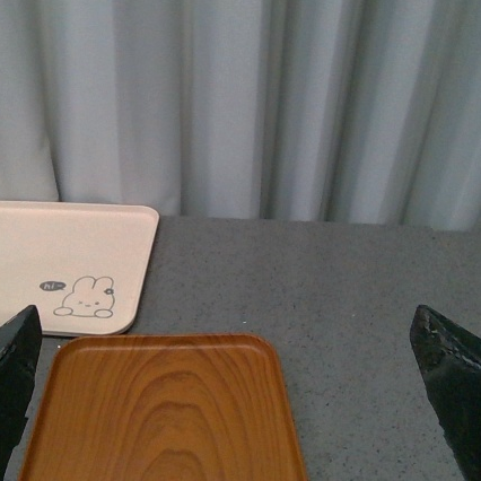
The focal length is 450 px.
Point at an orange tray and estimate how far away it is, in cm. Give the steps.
Location: (148, 408)
Edge pixels: (40, 407), (289, 407)
Size in the image = 289 - 40 = 249 px
Actual size ≈ 22.0 cm
Depth = focal length · actual size / size in the image = 450 · 22.0 / 249 = 39.8 cm
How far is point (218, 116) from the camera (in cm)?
61.6
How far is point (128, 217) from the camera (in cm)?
68.9
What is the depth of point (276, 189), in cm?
68.7
